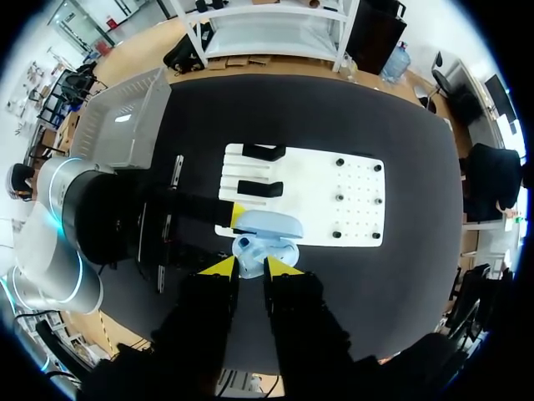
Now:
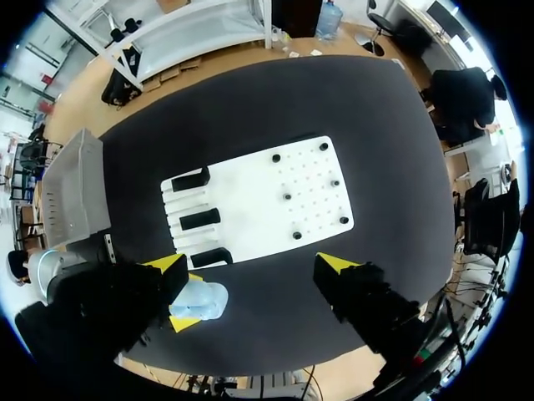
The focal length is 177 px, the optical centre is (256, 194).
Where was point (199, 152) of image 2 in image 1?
[272, 132]
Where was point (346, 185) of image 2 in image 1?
[385, 208]
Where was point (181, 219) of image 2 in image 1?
[240, 182]
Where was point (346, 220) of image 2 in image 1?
[378, 236]
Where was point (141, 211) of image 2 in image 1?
[193, 164]
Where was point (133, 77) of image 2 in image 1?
[201, 50]
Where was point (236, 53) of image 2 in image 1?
[304, 65]
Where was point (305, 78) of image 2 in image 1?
[375, 109]
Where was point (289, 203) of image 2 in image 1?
[338, 204]
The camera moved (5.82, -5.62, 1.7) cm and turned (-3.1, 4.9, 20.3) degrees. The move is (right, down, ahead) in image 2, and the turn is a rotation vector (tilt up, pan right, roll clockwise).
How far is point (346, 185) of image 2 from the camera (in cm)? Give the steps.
Same point in image 1: (385, 208)
Lens distortion: too large to triangulate
Depth: about 26.6 cm
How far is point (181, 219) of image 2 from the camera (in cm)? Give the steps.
Same point in image 1: (240, 182)
Lens distortion: too large to triangulate
Depth: about 24.4 cm
